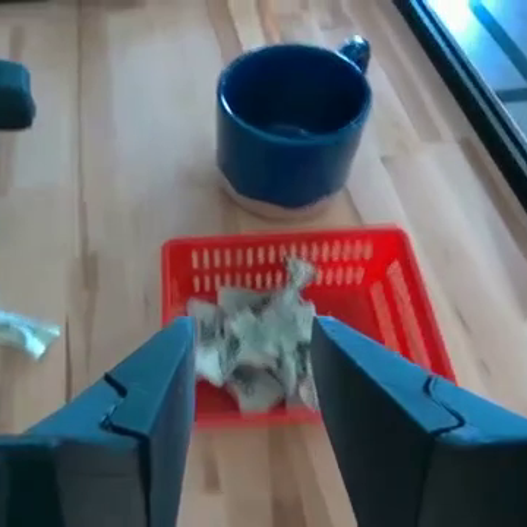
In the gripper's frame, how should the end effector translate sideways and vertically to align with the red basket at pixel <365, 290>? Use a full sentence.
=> Aligning the claw with the red basket at pixel <365, 290> in gripper coordinates takes 9.1 cm to the right and 7.9 cm down.
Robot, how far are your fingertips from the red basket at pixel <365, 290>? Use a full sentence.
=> The gap between the jaw tips and the red basket at pixel <365, 290> is about 23.9 cm.
